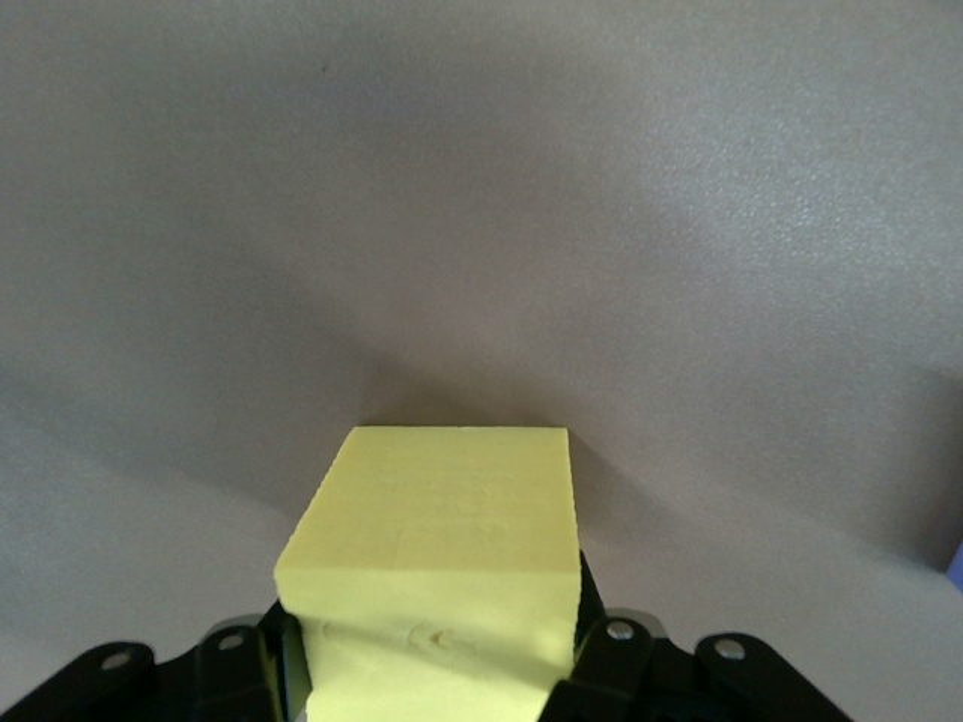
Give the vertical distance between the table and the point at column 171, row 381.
Its height is 0.000 m.
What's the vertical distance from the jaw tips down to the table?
I'd estimate 0.019 m.
